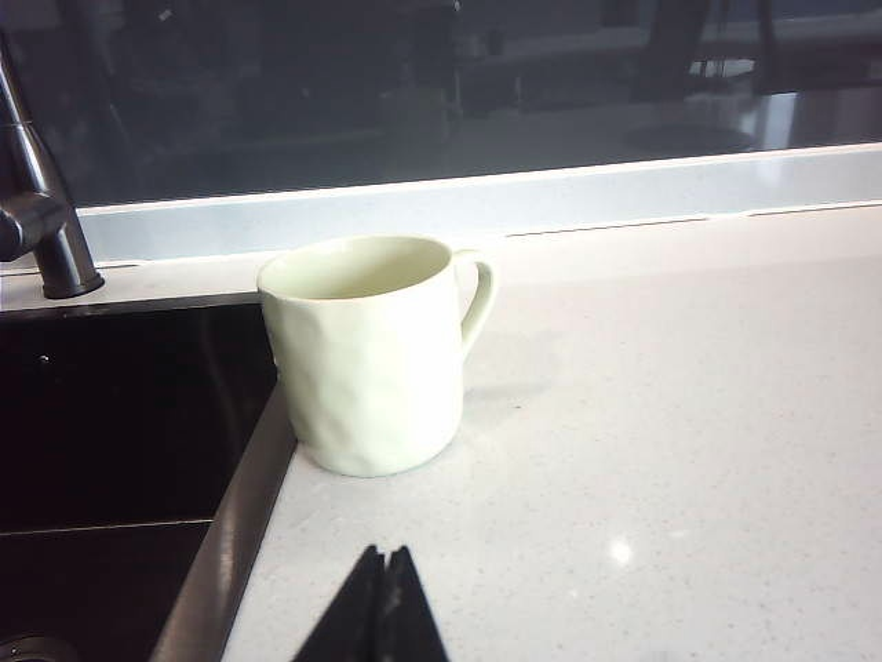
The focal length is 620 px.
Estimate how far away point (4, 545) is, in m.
0.55
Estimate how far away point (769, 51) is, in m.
0.56
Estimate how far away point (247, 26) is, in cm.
54.2
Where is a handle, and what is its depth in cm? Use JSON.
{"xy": [478, 309], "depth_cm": 33.9}
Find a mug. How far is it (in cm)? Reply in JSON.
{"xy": [372, 341], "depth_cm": 25.4}
